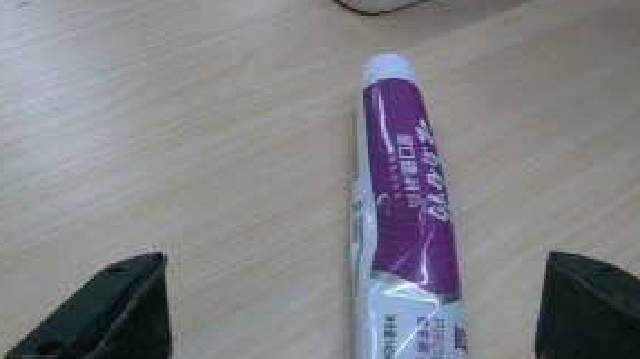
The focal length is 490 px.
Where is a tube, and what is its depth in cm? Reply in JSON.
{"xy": [409, 266], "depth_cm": 15.6}
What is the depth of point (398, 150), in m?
0.19
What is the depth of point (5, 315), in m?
0.17
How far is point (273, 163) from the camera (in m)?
0.22
